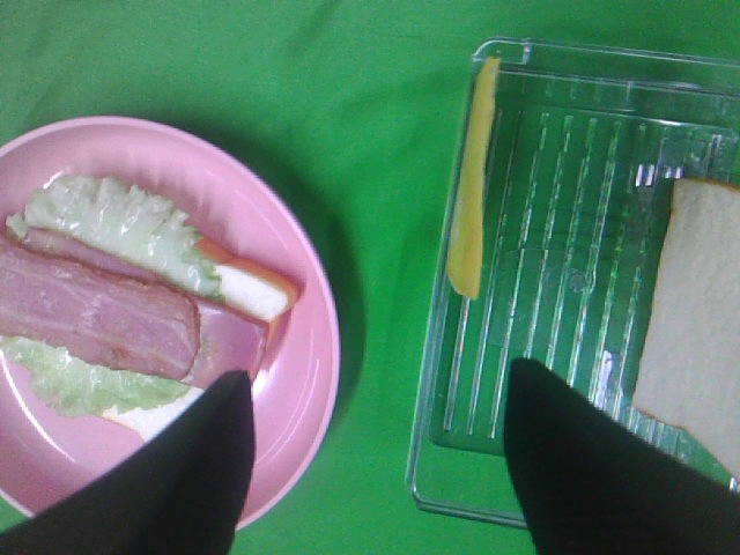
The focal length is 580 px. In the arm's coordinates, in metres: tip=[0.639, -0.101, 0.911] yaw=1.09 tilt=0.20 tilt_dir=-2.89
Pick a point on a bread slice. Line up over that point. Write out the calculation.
Bread slice: pixel (689, 363)
Going straight down, the gripper lands at: (408, 247)
Error right in the picture ≈ 0.116 m
Error up in the picture ≈ -0.034 m
Picture right, in the arm's axes = (cos(yaw), sin(yaw)) = (cos(1.09), sin(1.09)) = (0.462, 0.887)
Picture up, in the arm's axes = (-sin(yaw), cos(yaw)) = (-0.887, 0.462)
Move = error right × picture right + error up × picture up = 0.116 × (0.462, 0.887) + (-0.034) × (-0.887, 0.462) = (0.084, 0.087) m
New position = tip + move = (0.639, -0.101) + (0.084, 0.087) = (0.723, -0.014) m
Length of the move = √(0.084² + 0.087²) = 0.121 m
Lined up to begin with (within 0.02 m)? 0.121 ≥ 0.02, so no
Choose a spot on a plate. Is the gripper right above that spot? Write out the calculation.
Plate: pixel (54, 453)
Going straight down, the gripper lands at: (408, 247)
Error right in the picture ≈ -0.183 m
Error up in the picture ≈ -0.114 m
Picture right, in the arm's axes = (cos(yaw), sin(yaw)) = (cos(1.09), sin(1.09)) = (0.462, 0.887)
Picture up, in the arm's axes = (-sin(yaw), cos(yaw)) = (-0.887, 0.462)
Move = error right × picture right + error up × picture up = -0.183 × (0.462, 0.887) + (-0.114) × (-0.887, 0.462) = (0.017, -0.215) m
New position = tip + move = (0.639, -0.101) + (0.017, -0.215) = (0.656, -0.316) m
Length of the move = √(0.017² + (-0.215)²) = 0.216 m
Lined up (within 0.02 m)? 0.216 ≥ 0.02, so no
